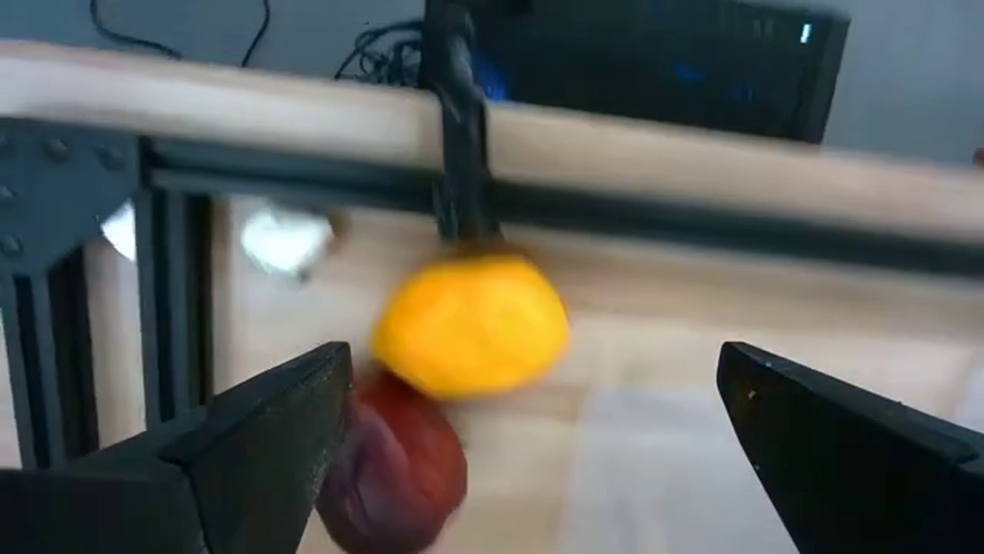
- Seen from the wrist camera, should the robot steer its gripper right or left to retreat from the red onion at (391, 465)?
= right
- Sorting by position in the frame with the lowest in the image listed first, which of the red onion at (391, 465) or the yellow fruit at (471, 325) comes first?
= the red onion
